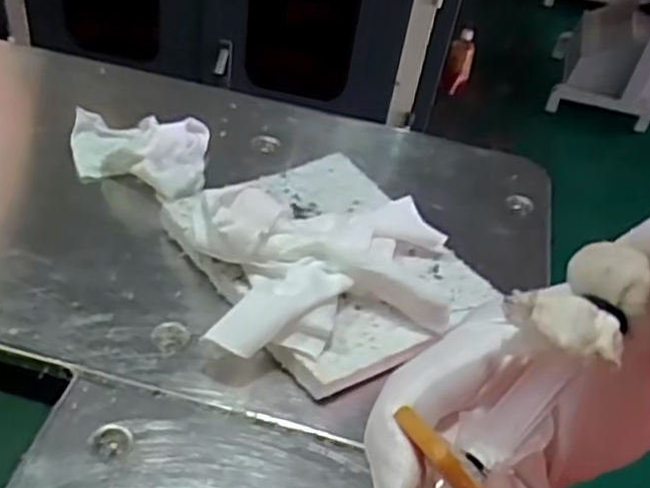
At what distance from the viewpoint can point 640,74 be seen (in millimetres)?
2097

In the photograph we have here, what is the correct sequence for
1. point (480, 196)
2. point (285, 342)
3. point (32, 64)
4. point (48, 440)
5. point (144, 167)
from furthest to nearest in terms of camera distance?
point (32, 64) → point (480, 196) → point (144, 167) → point (285, 342) → point (48, 440)

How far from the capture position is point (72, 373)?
1.184 feet

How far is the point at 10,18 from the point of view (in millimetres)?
1747

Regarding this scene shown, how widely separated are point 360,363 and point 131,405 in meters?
0.115

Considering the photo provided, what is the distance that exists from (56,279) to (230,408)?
0.132 meters

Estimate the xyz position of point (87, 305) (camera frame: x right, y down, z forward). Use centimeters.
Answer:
(-13.0, 3.4, 39.5)

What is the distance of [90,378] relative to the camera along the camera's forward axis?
0.357 metres

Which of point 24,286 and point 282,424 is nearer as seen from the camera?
point 282,424

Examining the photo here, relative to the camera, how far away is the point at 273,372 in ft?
1.234

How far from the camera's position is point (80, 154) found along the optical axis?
1.593 feet

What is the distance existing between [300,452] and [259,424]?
25mm

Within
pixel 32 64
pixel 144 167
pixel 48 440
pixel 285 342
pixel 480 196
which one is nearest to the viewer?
pixel 48 440

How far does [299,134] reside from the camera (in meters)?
0.551

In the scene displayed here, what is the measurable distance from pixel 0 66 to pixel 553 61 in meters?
2.159

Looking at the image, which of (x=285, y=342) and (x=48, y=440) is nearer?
(x=48, y=440)

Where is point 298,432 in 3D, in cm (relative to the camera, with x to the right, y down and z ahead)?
(-1.3, 9.2, 35.3)

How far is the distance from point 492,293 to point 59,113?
1.290 feet

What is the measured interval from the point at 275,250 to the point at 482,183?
200 millimetres

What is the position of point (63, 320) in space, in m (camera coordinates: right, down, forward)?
(-0.140, 0.041, 0.384)

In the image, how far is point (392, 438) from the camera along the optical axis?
195 mm

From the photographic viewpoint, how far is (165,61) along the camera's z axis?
5.457 ft
